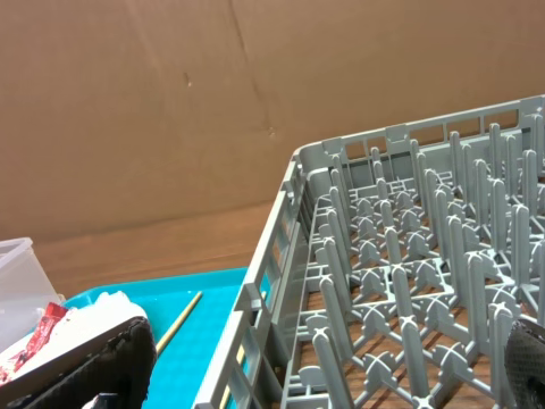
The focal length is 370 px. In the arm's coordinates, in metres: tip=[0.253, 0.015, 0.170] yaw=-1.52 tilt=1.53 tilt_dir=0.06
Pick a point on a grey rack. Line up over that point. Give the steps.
Grey rack: pixel (479, 273)
Going straight down, the gripper lands: below the image
Gap right in the image ~ 0.083 m
Gap up in the image ~ 0.138 m
Image right, in the arm's axes = (cos(yaw), sin(yaw)) = (cos(-1.52), sin(-1.52)) = (0.051, -0.999)
Image up, in the arm's axes = (-sin(yaw), cos(yaw)) = (0.999, 0.051)
Move = gap right * image right + gap up * image up = 0.083 * (0.051, -0.999) + 0.138 * (0.999, 0.051) = (0.142, -0.076) m
Goal = tip + move = (0.253, 0.015) + (0.142, -0.076) = (0.395, -0.061) m
Distance to move = sqrt(0.142**2 + (-0.076)**2) = 0.161 m
Already lined up (within 0.02 m)? 0.161 >= 0.02, so no
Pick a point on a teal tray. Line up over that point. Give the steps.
Teal tray: pixel (224, 300)
Going straight down, the gripper lands: below the image
Gap right in the image ~ -0.166 m
Gap up in the image ~ 0.257 m
Image right, in the arm's axes = (cos(yaw), sin(yaw)) = (cos(-1.52), sin(-1.52)) = (0.051, -0.999)
Image up, in the arm's axes = (-sin(yaw), cos(yaw)) = (0.999, 0.051)
Move = gap right * image right + gap up * image up = -0.166 * (0.051, -0.999) + 0.257 * (0.999, 0.051) = (0.248, 0.179) m
Goal = tip + move = (0.253, 0.015) + (0.248, 0.179) = (0.501, 0.194) m
Distance to move = sqrt(0.248**2 + 0.179**2) = 0.306 m
Already lined up (within 0.02 m)? 0.306 >= 0.02, so no
